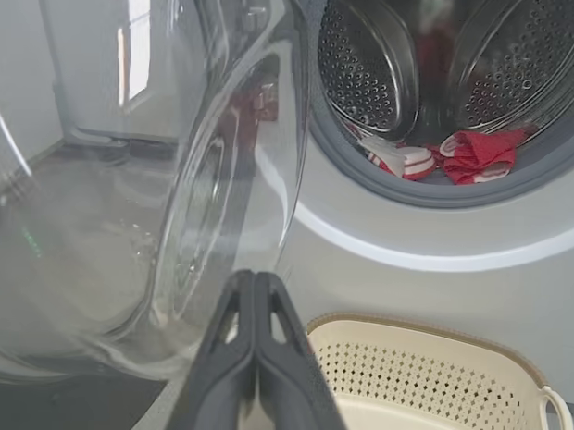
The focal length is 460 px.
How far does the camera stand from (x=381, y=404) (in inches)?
23.97

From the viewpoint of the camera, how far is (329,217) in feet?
1.766

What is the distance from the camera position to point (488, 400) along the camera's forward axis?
55.8 centimetres

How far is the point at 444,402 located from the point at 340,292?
7.49 inches

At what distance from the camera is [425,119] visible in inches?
28.19

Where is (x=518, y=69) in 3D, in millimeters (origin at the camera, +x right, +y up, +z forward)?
(332, 208, 669)

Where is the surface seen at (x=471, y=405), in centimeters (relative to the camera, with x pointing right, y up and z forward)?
(22.4, -23.4, 57.3)

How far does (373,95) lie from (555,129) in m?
0.284

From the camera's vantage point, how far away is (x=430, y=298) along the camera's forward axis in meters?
0.551

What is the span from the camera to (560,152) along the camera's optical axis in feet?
1.468

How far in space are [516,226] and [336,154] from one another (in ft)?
0.663

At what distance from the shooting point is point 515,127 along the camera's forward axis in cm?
48.7

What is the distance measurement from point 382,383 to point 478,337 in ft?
0.443

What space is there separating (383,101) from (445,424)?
0.451 meters

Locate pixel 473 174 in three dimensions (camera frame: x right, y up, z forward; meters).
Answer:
(0.201, 0.043, 0.506)

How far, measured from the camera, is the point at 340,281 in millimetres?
564

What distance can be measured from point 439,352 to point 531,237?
0.569ft

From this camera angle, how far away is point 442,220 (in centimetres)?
51.5
